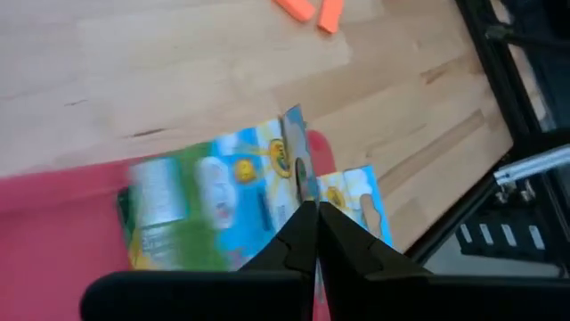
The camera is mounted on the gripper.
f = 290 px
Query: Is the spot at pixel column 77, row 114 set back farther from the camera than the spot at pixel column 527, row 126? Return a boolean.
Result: False
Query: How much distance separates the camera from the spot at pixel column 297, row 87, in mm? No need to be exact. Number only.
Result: 310
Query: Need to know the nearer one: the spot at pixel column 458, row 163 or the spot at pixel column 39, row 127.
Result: spot at pixel column 39, row 127
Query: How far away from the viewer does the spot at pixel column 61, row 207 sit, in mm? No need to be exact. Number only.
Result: 196
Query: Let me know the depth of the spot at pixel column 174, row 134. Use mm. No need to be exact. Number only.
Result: 241
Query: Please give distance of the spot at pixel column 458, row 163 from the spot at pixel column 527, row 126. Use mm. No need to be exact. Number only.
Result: 217
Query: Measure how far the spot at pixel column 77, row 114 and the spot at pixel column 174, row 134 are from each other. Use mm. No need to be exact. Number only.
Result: 68
